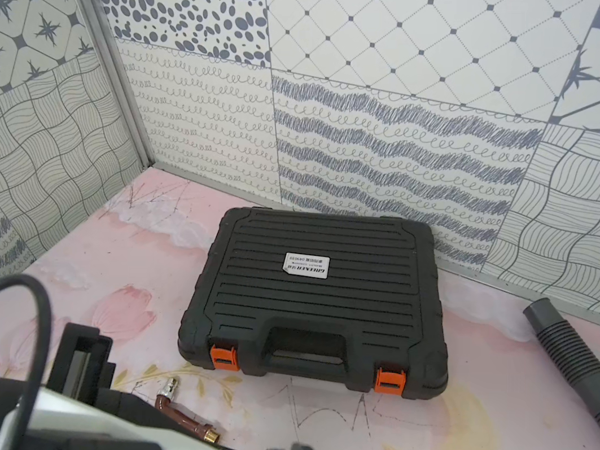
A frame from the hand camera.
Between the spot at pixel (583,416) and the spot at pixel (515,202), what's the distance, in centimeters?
28.4 cm
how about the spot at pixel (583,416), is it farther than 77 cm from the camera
Nope
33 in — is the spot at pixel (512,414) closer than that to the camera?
Yep
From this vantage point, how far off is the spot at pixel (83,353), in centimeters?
16.3 cm
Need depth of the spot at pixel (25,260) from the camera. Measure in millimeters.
765 mm
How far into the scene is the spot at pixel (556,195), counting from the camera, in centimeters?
55.2 cm
